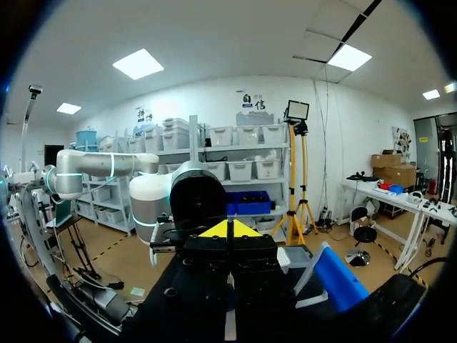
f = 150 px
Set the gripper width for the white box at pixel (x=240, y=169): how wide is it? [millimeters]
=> roughly 245 mm
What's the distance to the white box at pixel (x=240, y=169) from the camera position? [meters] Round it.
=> roughly 1.71 m
